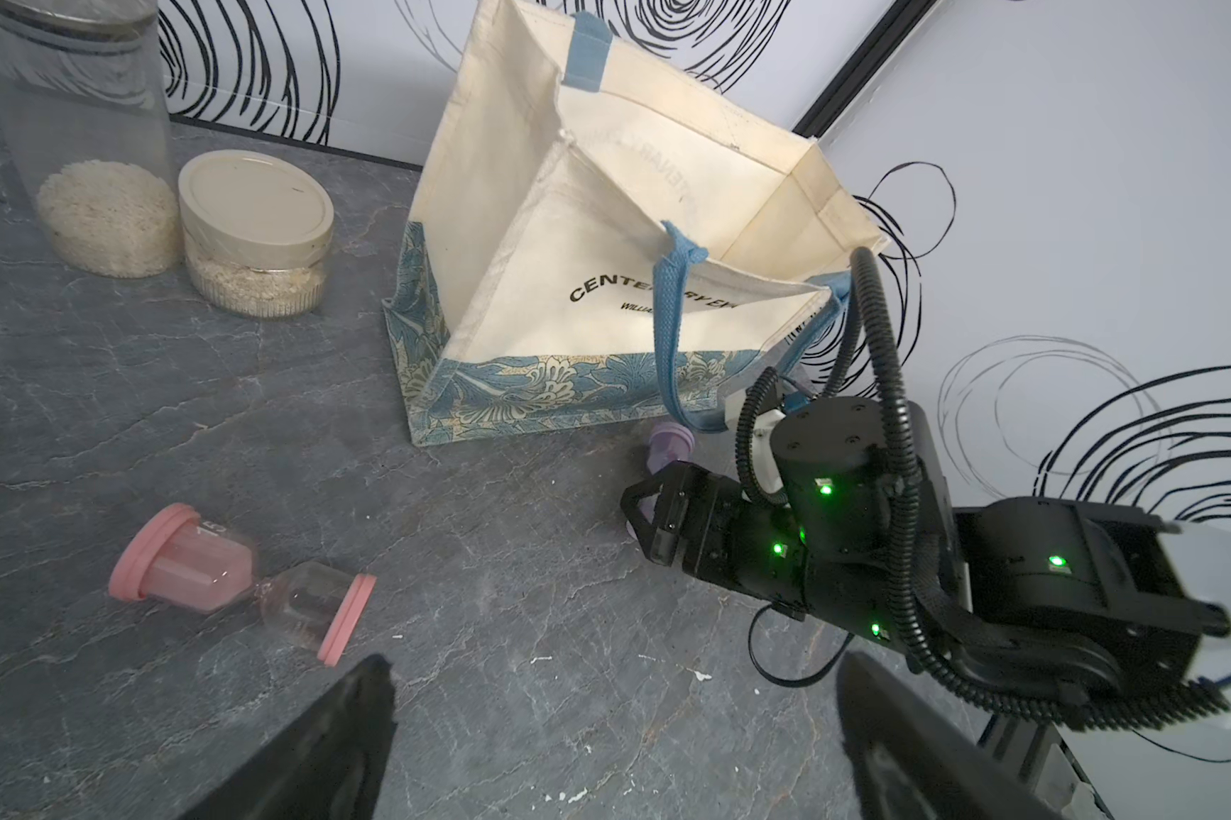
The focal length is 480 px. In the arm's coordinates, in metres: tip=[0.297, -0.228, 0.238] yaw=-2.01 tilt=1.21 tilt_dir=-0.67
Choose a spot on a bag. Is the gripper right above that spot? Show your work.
Bag: pixel (483, 318)
Going straight down, the gripper lands at: (385, 751)
Offset right in the picture ≈ -0.024 m, ignoring height (the point only appears right of the landing spot because of the viewpoint)
Offset up in the picture ≈ 0.178 m
Picture right, in the arm's axes = (cos(yaw), sin(yaw)) = (cos(-2.01), sin(-2.01)) = (-0.425, -0.905)
Picture up, in the arm's axes = (-sin(yaw), cos(yaw)) = (0.905, -0.425)
Move = offset right × picture right + offset up × picture up = -0.024 × (-0.425, -0.905) + 0.178 × (0.905, -0.425) = (0.171, -0.054) m
Target = tip + move = (0.297, -0.228) + (0.171, -0.054) = (0.468, -0.282) m
Distance to move = √(0.171² + (-0.054)²) = 0.179 m
Lined up (within 0.02 m)? 0.179 ≥ 0.02, so no
